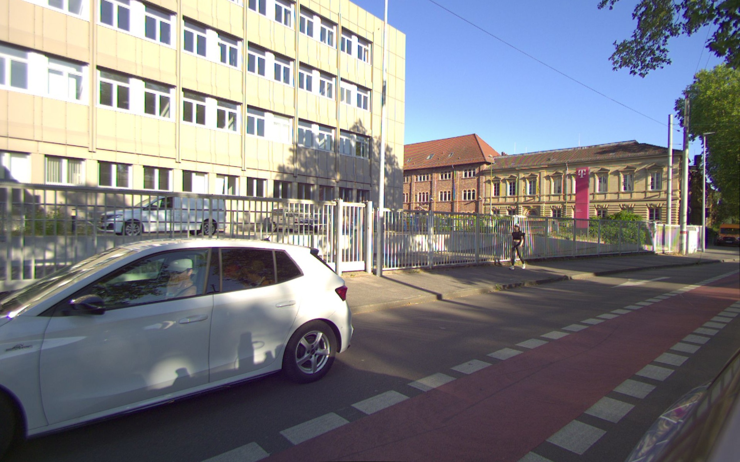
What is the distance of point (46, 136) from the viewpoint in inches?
805

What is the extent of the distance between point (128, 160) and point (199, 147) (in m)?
4.55

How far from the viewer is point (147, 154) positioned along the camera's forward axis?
2397cm

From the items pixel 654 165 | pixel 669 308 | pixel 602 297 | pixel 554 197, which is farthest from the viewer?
pixel 554 197

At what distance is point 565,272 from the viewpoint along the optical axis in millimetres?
12993

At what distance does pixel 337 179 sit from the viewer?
35233mm

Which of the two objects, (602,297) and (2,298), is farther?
(602,297)

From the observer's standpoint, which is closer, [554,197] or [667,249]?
[667,249]

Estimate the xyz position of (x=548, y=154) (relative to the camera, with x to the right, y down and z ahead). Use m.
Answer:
(27.13, -10.31, 56.51)

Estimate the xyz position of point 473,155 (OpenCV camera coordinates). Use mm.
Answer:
(17741, -11193, 62331)

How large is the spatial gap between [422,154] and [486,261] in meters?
59.0

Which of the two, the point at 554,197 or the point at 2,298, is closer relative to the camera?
the point at 2,298

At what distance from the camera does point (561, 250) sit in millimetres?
18344

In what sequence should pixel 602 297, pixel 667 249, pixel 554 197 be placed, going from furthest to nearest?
pixel 554 197 > pixel 667 249 > pixel 602 297

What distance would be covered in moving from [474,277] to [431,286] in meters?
2.15

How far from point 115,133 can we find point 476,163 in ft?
167

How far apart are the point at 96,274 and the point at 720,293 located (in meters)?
12.5

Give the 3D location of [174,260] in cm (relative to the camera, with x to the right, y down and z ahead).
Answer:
(-169, 29, 341)

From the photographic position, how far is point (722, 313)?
22.6ft

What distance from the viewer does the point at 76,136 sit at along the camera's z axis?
21391 millimetres

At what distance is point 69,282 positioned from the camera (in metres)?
2.78

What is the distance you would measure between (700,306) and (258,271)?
8771mm

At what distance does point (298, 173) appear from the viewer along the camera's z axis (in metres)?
32.2
